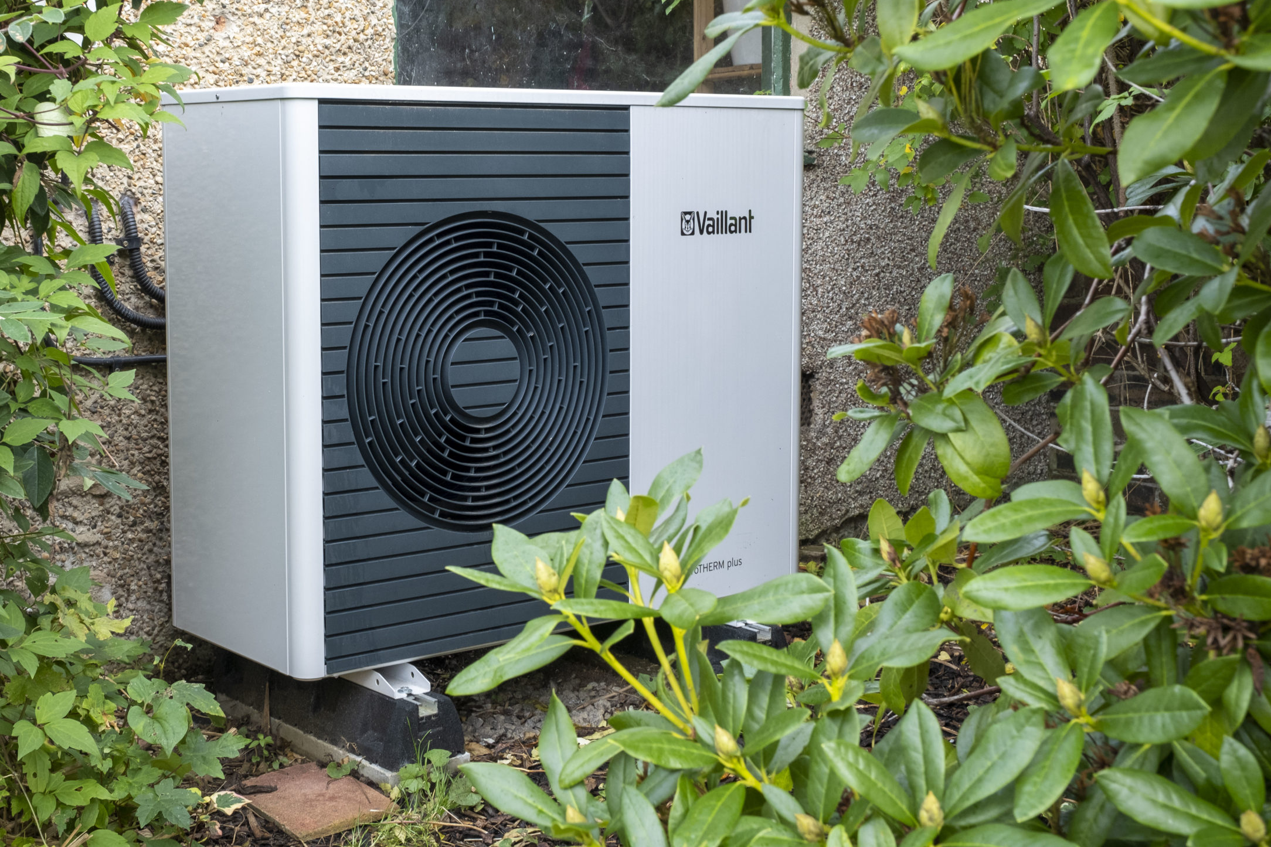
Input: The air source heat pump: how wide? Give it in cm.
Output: 94
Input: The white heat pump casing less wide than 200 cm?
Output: Yes
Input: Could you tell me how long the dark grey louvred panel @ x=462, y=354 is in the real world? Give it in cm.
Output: 77
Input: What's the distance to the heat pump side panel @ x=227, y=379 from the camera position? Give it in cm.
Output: 237
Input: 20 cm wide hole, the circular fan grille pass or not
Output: No
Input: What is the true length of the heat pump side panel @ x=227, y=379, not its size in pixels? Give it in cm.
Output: 76
